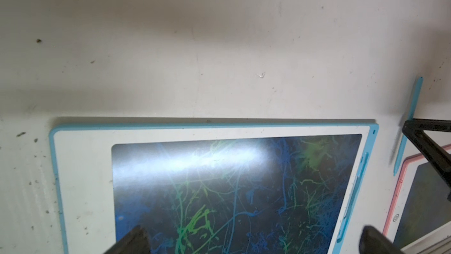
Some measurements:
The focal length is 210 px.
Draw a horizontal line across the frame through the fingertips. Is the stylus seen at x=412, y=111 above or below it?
above
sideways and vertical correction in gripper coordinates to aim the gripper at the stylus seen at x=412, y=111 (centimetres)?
20.2 to the right; 3.1 down
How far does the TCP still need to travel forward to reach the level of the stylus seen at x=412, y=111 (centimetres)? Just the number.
18.5
